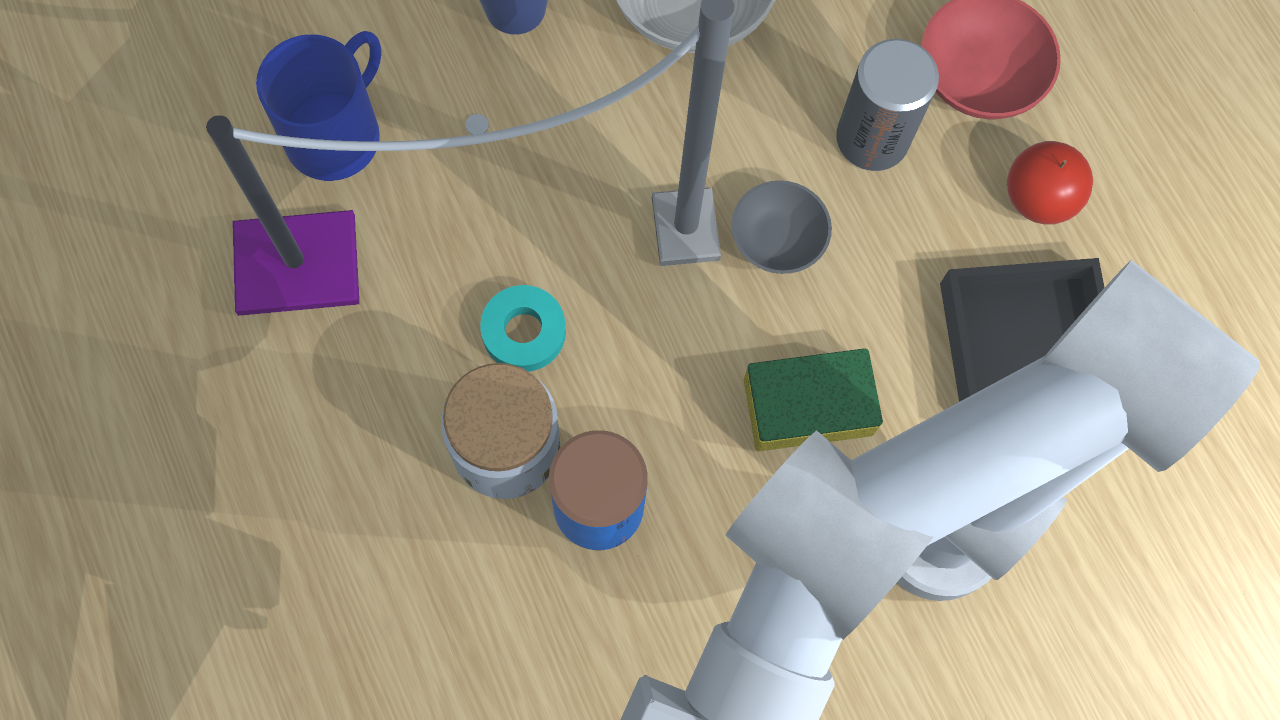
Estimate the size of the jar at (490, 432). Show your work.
Physical span ≈ 8.7 cm
Opposite edges: (443, 438), (557, 424)
Span in the image = √((557 - 443)² + (438 - 424)²) = 115 px
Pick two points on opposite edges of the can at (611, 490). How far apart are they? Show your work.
Physical span ≈ 7.1 cm
Opposite edges: (550, 490), (646, 490)
Span in the image = 646 - 550 = 96 px
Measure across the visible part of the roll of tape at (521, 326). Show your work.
Physical span ≈ 7.1 cm
Opposite edges: (482, 315), (564, 338)
Span in the image = √((564 - 482)² + (338 - 315)²) = 85 px
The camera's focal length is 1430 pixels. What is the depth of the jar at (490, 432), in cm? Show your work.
Distance = focal length · physical span / span in the image = 1430 · 8.7 / 115 = 108.2 cm
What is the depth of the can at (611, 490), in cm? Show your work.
Distance = focal length · physical span / span in the image = 1430 · 7.1 / 96 = 105.8 cm
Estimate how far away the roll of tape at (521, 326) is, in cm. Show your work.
Distance = focal length · physical span / span in the image = 1430 · 7.1 / 85 = 119.4 cm
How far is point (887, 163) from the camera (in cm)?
124.6
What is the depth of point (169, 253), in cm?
122.4
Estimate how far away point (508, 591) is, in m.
1.145
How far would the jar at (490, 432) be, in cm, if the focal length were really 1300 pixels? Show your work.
Distance = focal length · physical span / span in the image = 1300 · 8.7 / 115 = 98.3 cm
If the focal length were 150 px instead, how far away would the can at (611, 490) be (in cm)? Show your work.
Distance = focal length · physical span / span in the image = 150 · 7.1 / 96 = 11.1 cm
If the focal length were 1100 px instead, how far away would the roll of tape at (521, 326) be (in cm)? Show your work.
Distance = focal length · physical span / span in the image = 1100 · 7.1 / 85 = 91.9 cm
